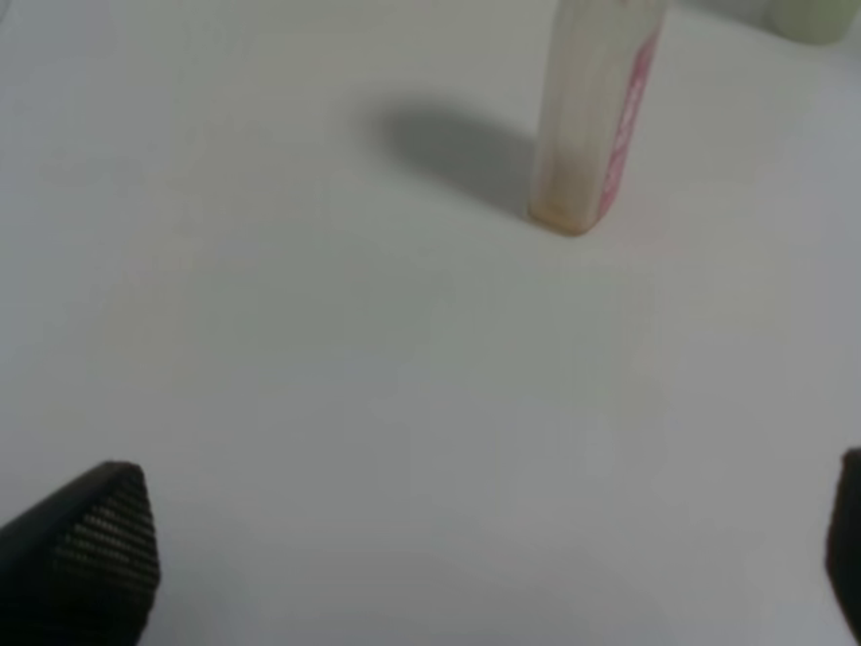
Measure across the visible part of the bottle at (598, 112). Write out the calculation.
Actual size ≈ 4.0 cm
Endpoints: (542, 99), (635, 122)
Apparent size = √((635 - 542)² + (122 - 99)²) = 96 px
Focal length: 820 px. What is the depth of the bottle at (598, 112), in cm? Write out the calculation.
Distance = focal length · actual size / apparent size = 820 · 4.0 / 96 = 34.2 cm
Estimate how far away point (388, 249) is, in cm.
37.1
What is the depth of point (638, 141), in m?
0.42
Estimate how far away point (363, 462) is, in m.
0.31
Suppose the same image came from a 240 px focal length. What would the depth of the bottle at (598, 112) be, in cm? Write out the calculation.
Distance = focal length · actual size / apparent size = 240 · 4.0 / 96 = 10.0 cm
